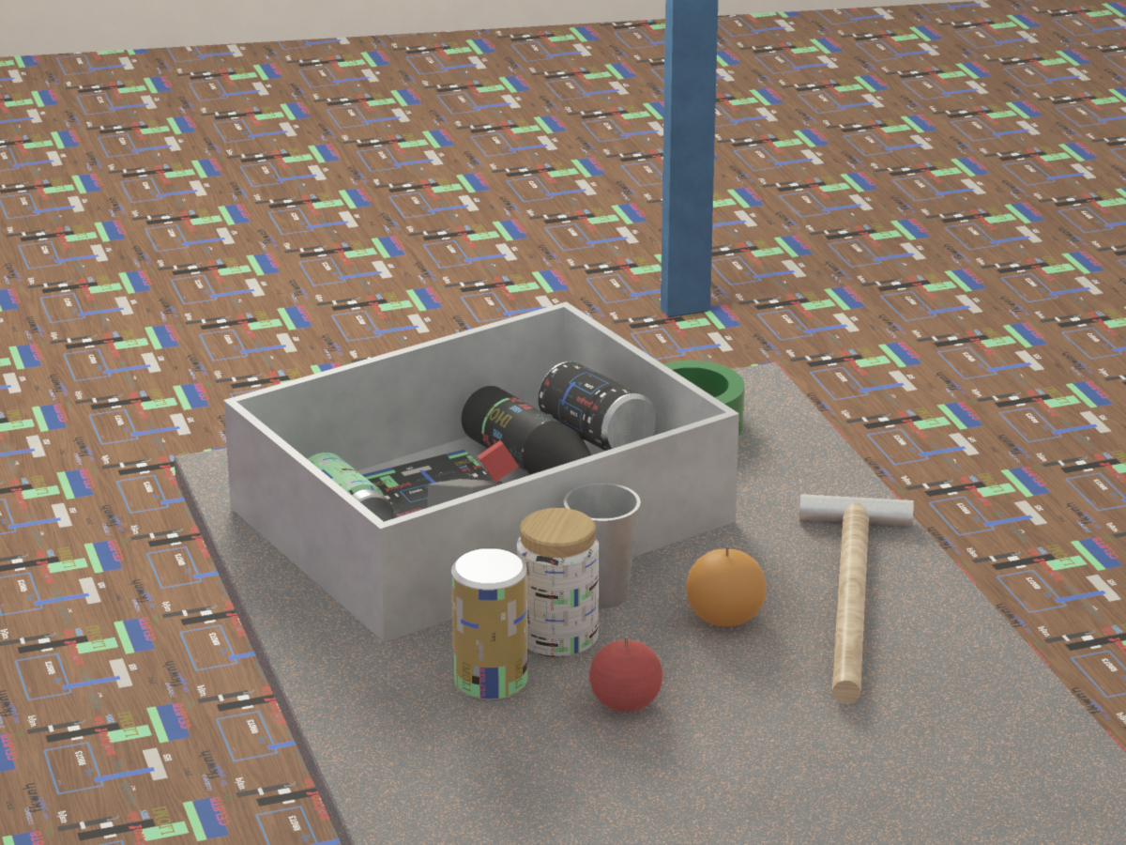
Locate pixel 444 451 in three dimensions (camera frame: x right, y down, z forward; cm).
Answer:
(-12.2, 2.9, 298.7)

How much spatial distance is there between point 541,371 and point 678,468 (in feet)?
0.967

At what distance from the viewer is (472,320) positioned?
484.9 cm

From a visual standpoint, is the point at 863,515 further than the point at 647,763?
Yes

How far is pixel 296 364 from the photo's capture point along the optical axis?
4705 millimetres

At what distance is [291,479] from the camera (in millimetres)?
2748

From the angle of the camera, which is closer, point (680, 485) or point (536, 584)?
point (536, 584)

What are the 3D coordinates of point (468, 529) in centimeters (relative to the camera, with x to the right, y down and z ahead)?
(-8.6, 9.8, 267.2)

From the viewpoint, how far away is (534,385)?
303.8cm

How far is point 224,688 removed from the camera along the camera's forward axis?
3.862 m

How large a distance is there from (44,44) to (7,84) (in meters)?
0.178

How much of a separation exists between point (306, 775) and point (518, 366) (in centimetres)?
88.2

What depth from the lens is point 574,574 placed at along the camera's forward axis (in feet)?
8.533

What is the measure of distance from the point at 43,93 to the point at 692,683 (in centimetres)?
346.6

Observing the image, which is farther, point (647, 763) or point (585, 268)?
point (585, 268)

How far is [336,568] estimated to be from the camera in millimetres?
2715

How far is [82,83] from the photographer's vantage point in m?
5.808
